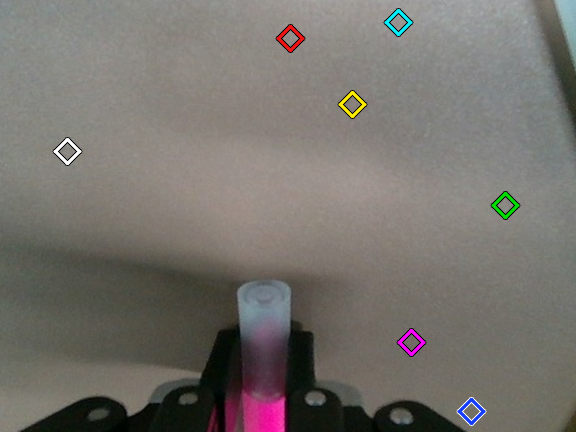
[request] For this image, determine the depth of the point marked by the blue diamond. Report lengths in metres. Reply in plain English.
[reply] 0.179 metres or so.
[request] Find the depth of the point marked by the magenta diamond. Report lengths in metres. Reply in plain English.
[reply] The depth is 0.165 metres.
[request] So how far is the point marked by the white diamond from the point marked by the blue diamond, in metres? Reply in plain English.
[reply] Around 0.156 metres, point to point.
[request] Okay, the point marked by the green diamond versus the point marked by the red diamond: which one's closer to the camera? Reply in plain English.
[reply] The closer one is the point marked by the red diamond.
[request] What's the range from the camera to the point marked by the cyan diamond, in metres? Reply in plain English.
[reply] 0.120 metres.
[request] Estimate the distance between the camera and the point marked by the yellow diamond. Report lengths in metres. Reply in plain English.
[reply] I'd say 0.129 metres.
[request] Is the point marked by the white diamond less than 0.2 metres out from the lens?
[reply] Yes.
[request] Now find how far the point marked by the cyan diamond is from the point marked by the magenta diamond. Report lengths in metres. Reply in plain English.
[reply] Estimated: 0.099 metres.
